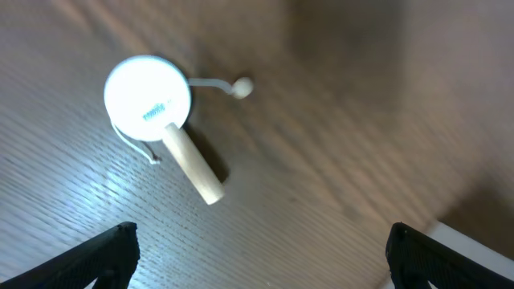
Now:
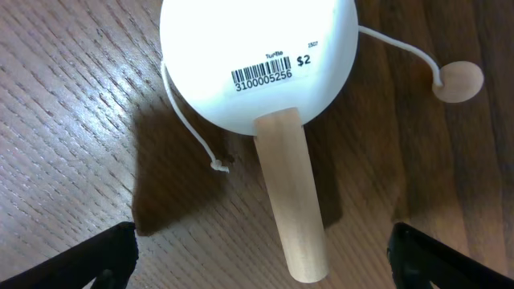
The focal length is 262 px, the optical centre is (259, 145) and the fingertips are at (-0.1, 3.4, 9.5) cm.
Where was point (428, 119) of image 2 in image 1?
[241, 107]
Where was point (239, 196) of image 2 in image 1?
[171, 176]
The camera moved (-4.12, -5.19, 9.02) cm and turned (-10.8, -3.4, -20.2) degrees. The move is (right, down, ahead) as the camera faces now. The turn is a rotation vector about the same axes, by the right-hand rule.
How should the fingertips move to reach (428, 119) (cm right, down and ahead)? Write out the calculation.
Same point in image 1: (241, 107)
Lens distortion: small
Without the rotation = (241, 107) rotated by (10.8, 3.4, 20.2) degrees = (280, 54)
Parallax in x = 280 - 428 = -148 px
Pixels from centre = 280 - 259 = 21 px
Depth = (focal length * move right - pixels from centre * move ahead) / parallax = (262 * (-4.12) - 21 * 9.02) / (-148) = (-1079.44 - 189.42) / (-148) = -1268.86 / (-148) = 8.6 cm
Right of the camera = (x - centre x) * depth / focal length = (428 - 259) * 8.6 / 262 = 5.5 cm
Down from the camera = (y - centre y) * depth / focal length = (119 - 145) * 8.6 / 262 = -0.9 cm
From the fingertips = (right, down, depth) - fingertips = (5.5, -0.9, 8.6) - (-0.1, 3.4, 9.5) = (5.6, -4.3, -0.9) cm
Would closing now pinch that exact spot? no
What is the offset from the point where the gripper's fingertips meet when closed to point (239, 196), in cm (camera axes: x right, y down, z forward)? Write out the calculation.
Same point in image 1: (171, 176)
Lens distortion: small
Without the rotation = (171, 176) rotated by (10.8, 3.4, 20.2) degrees = (191, 98)
Parallax in y = 98 - 196 = -98 px
Pixels from centre = 98 - 145 = -47 px
Depth = (focal length * move down - pixels from centre * move ahead) / parallax = (262 * (-5.19) - (-47) * 9.02) / (-98) = (-1359.78 - (-423.94)) / (-98) = -935.84 / (-98) = 9.5 cm
Right of the camera = (x - centre x) * depth / focal length = (239 - 259) * 9.5 / 262 = -0.7 cm
Down from the camera = (y - centre y) * depth / focal length = (196 - 145) * 9.5 / 262 = 1.8 cm
From the fingertips = (right, down, depth) - fingertips = (-0.7, 1.8, 9.5) - (-0.1, 3.4, 9.5) = (-0.6, -1.6, 0.0) cm
Would closing now pinch that exact spot? maybe
